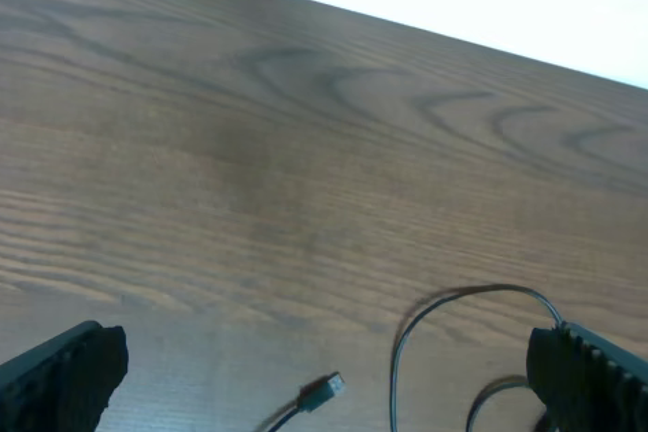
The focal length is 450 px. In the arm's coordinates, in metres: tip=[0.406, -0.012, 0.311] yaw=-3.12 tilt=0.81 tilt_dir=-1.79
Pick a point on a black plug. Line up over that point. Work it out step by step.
Black plug: pixel (325, 390)
Where the gripper would land: (235, 342)
Offset right in the image ≈ 0.079 m
Offset up in the image ≈ -0.039 m
Image right, in the arm's axes = (cos(yaw), sin(yaw)) = (cos(-3.12), sin(-3.12)) = (-1.000, -0.022)
Image up, in the arm's axes = (-sin(yaw), cos(yaw)) = (0.022, -1.000)
Move = offset right × image right + offset up × image up = 0.079 × (-1.000, -0.022) + (-0.039) × (0.022, -1.000) = (-0.080, 0.037) m
Goal = tip + move = (0.406, -0.012) + (-0.080, 0.037) = (0.326, 0.025) m
Length of the move = √((-0.080)² + 0.037²) = 0.088 m
Lined up before moving (within 0.02 m)? 0.088 ≥ 0.02, so no
